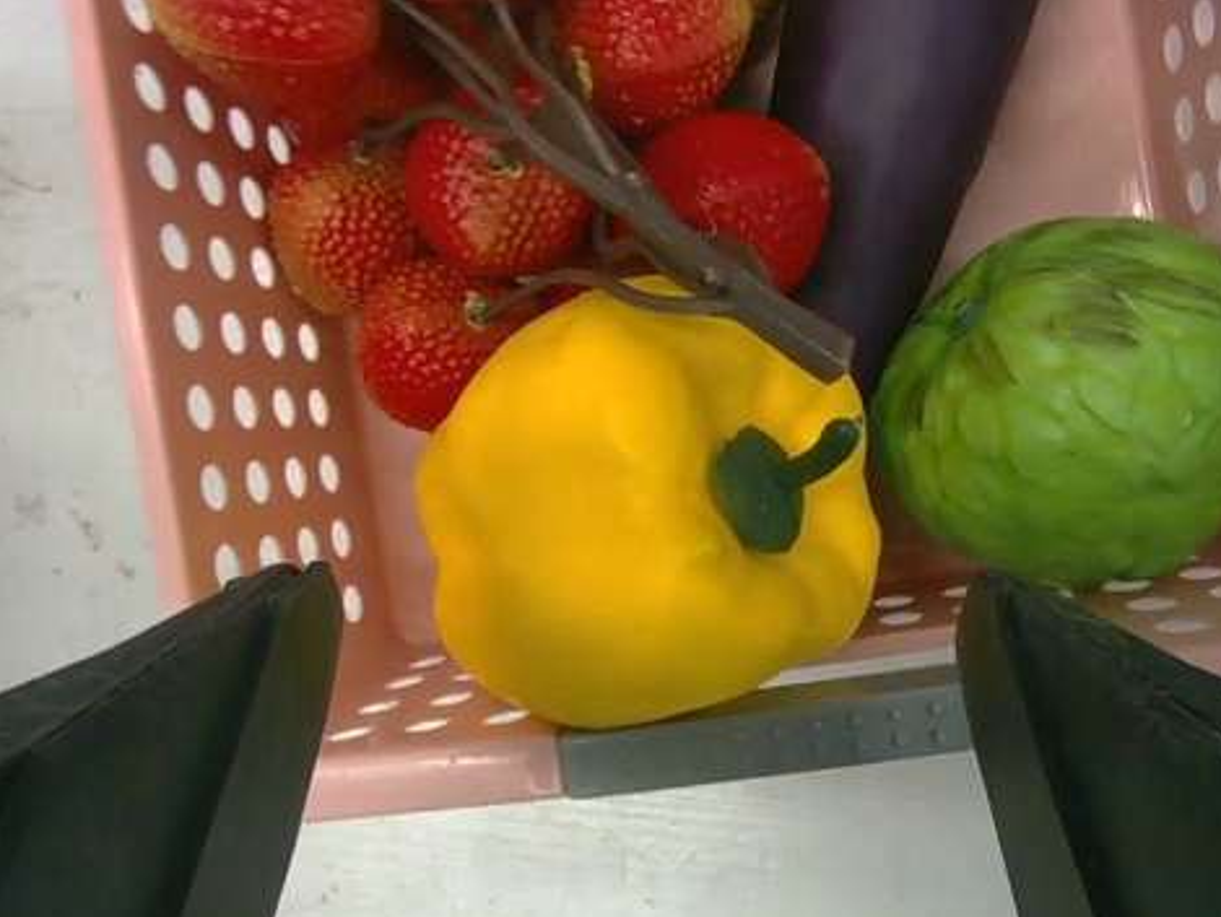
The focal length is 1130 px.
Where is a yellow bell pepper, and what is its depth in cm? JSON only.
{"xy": [640, 479], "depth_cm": 16.7}
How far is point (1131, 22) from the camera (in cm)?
24.7
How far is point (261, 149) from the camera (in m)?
0.241
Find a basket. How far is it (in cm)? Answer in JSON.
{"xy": [1198, 113], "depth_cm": 22.3}
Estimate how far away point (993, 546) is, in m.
0.202
